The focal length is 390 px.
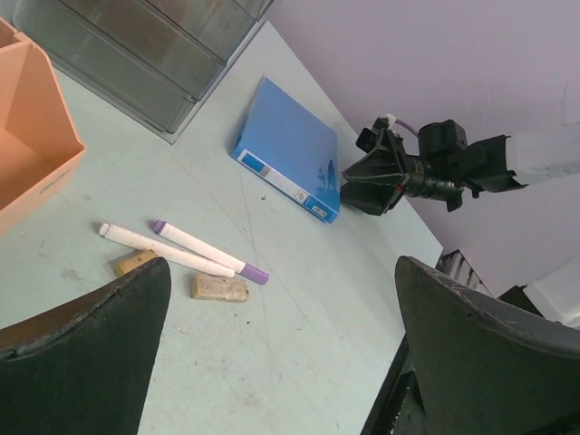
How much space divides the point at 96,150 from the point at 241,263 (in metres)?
0.17

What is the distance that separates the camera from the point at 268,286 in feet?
1.31

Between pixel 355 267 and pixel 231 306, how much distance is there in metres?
0.22

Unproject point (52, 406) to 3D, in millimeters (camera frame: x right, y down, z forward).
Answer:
(-46, 37, 74)

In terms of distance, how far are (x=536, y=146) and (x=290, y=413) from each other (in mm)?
429

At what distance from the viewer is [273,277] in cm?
41.0

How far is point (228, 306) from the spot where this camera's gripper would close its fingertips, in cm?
22.0

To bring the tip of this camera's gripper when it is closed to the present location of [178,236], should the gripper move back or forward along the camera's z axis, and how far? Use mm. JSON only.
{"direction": "forward", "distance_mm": 198}

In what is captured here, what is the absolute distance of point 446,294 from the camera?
0.10m

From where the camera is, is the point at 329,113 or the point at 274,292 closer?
the point at 274,292

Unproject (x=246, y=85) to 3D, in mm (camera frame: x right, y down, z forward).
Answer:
(-66, -197, 581)

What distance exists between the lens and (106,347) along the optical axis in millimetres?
96

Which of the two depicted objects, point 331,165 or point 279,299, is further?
point 331,165

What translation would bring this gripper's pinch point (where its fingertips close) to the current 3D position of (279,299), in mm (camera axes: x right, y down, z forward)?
(-8, 66, 250)

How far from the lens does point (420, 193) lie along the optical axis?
0.57 metres

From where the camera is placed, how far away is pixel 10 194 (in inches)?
10.77

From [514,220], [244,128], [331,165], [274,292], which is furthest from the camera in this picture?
[514,220]

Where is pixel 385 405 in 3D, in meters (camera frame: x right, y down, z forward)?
(0.105, 0.207, 0.427)

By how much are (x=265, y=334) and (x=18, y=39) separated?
294 mm

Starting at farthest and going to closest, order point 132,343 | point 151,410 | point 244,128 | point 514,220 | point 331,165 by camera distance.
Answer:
point 514,220 > point 331,165 > point 244,128 > point 151,410 > point 132,343

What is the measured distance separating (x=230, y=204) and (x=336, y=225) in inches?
6.99

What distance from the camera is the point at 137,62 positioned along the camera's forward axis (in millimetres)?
352

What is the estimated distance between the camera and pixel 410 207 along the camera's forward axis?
0.75 m

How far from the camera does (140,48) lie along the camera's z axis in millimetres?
342

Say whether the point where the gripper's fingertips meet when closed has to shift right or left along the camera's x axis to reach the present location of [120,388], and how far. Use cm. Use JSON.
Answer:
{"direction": "left", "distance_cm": 4.2}

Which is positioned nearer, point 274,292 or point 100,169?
point 100,169

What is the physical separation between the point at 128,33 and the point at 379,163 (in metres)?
0.35
